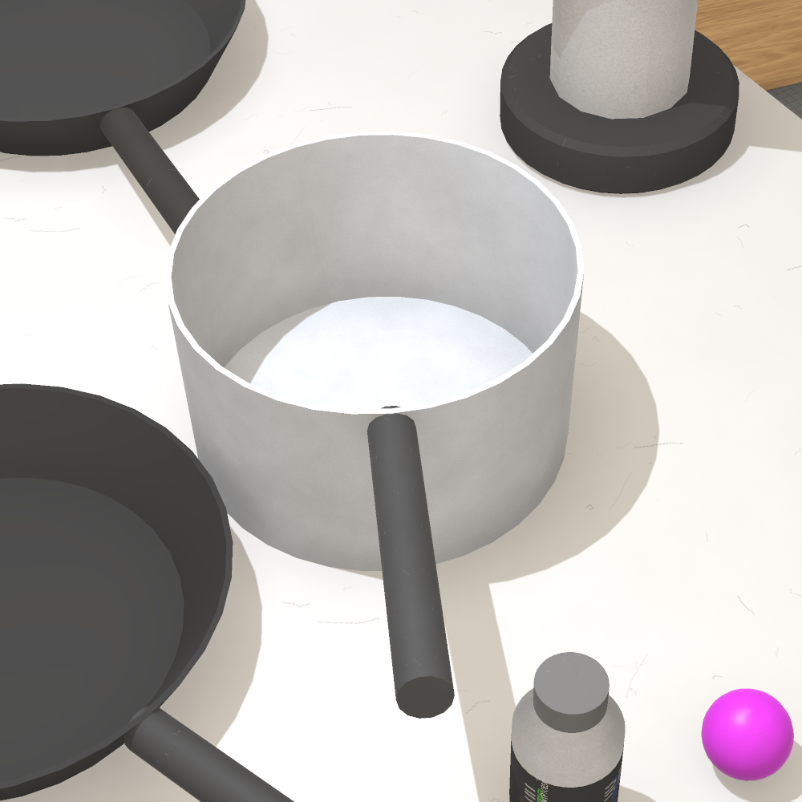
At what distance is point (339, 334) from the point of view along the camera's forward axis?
102.3cm

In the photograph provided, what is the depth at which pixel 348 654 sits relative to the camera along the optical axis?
0.880 m

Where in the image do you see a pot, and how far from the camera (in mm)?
(378, 325), 1027 mm

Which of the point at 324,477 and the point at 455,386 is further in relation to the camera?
the point at 455,386

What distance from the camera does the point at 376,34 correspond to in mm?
1220

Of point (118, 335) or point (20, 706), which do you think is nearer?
point (20, 706)

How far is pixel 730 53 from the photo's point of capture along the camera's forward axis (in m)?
2.106

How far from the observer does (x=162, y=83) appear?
3.877 feet

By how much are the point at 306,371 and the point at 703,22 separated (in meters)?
1.195

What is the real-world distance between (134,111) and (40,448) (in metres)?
0.256

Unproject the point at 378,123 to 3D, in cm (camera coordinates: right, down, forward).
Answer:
(-1.4, -17.1, 115.5)

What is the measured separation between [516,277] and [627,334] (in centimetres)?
7.7

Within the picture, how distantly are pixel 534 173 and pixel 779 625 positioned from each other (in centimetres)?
35.0

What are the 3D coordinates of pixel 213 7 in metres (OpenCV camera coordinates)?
(-0.121, -0.255, 1.216)

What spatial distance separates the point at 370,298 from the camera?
3.416 ft

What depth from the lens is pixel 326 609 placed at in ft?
2.948

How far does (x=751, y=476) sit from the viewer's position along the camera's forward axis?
95.0 centimetres

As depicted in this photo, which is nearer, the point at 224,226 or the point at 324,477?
the point at 324,477
